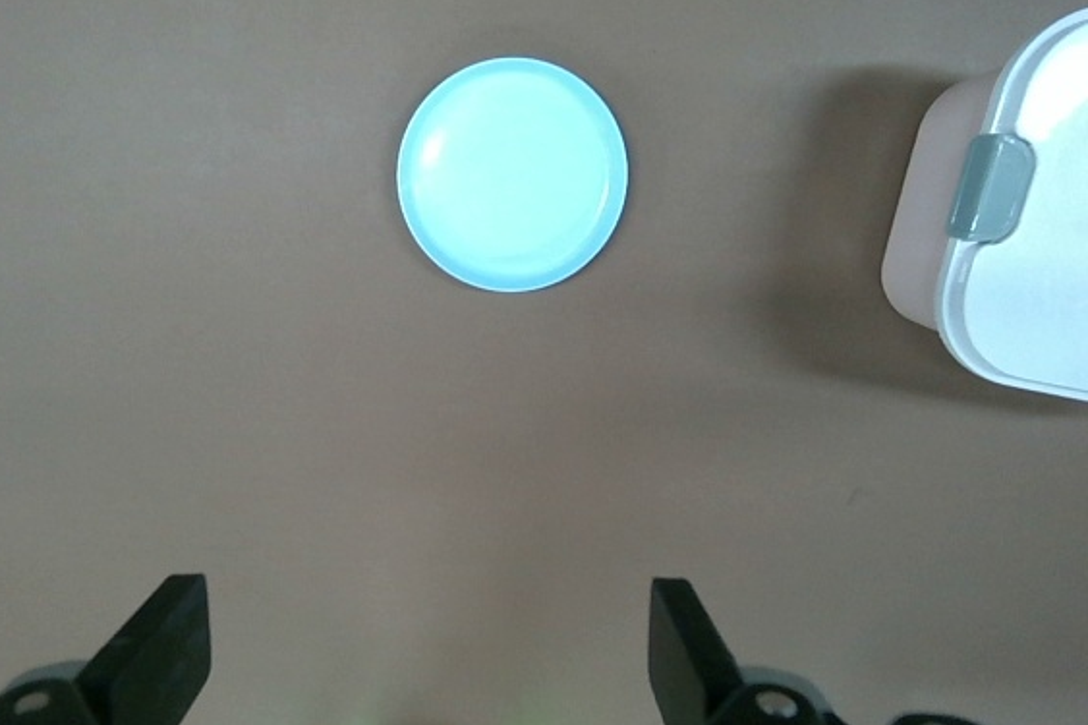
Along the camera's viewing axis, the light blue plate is 614 millimeters out.
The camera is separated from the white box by 472 millimeters.
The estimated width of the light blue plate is 188 millimeters.
